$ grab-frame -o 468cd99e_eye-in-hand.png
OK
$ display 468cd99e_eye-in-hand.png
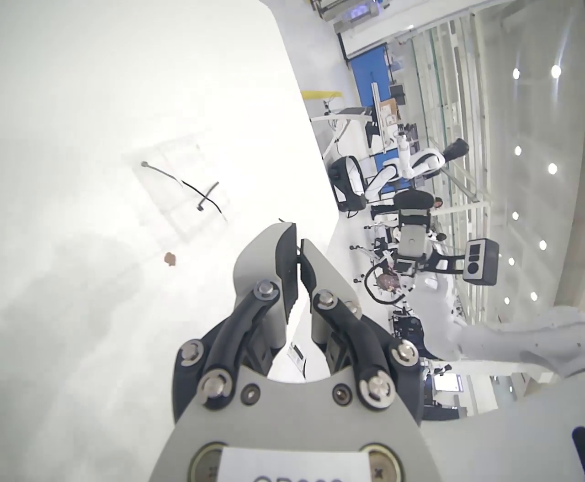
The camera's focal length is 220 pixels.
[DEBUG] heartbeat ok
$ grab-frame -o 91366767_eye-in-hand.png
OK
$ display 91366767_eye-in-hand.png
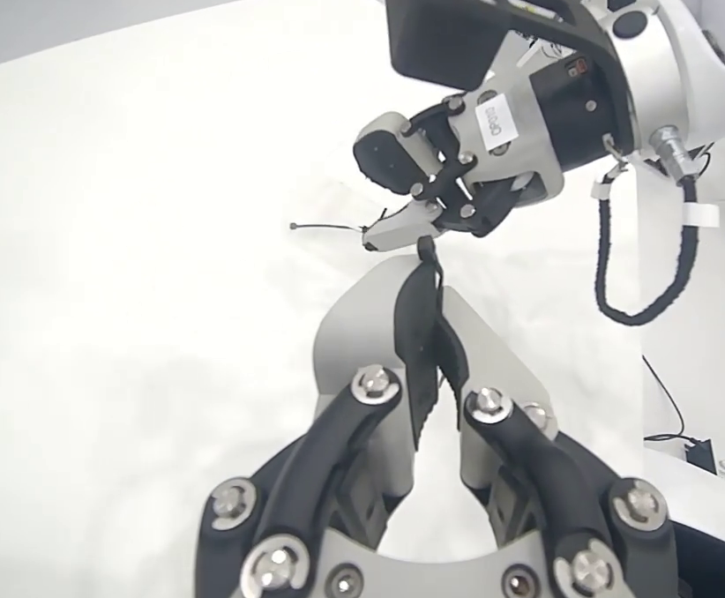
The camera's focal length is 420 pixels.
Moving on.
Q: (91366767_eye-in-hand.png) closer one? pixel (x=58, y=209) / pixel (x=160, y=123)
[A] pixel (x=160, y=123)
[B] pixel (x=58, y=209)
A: B
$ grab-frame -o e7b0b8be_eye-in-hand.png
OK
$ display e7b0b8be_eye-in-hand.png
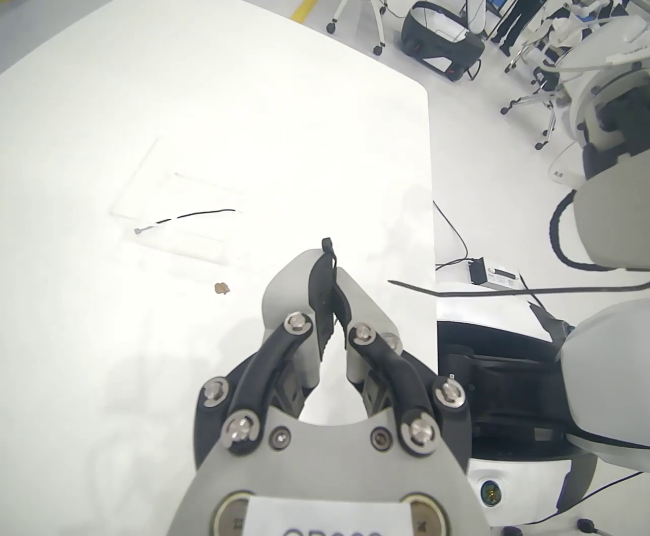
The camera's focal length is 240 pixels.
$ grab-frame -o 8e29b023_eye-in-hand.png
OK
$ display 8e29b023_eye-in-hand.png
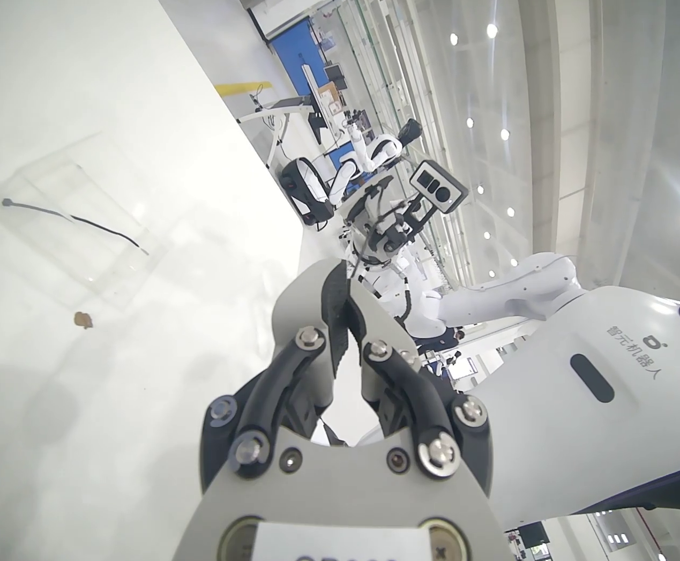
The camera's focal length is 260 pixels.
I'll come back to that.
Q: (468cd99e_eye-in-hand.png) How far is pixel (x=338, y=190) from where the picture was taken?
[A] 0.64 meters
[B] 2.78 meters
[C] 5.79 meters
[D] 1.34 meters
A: B
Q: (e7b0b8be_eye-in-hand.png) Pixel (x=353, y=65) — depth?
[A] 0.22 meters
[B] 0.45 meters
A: B
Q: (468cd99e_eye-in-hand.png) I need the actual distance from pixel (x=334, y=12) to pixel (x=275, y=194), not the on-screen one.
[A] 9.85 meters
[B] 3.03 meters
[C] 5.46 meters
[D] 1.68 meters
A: C
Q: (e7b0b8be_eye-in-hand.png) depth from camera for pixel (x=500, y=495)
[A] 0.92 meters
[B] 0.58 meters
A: B
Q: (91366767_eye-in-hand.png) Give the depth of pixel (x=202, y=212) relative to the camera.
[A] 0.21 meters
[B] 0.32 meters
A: B
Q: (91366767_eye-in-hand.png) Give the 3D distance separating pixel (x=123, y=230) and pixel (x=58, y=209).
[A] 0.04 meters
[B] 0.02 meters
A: A
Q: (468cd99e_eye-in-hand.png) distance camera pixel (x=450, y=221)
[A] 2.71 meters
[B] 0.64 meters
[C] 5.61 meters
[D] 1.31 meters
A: C
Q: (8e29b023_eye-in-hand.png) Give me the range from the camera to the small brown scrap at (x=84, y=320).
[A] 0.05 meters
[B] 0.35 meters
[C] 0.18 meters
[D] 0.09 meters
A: C
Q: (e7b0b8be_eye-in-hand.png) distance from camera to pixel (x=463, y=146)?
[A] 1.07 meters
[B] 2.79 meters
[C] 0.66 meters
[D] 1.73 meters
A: D
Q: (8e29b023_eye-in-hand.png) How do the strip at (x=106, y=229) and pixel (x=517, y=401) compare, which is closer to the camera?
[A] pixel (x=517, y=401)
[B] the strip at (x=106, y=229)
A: B
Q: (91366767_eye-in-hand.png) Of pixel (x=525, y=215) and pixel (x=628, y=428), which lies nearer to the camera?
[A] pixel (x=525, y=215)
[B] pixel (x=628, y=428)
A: B
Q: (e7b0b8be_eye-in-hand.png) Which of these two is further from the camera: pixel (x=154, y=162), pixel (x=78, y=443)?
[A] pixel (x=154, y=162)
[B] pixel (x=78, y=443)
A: A
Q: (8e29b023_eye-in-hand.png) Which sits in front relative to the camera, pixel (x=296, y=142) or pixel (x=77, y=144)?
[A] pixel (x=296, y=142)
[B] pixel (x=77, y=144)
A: B
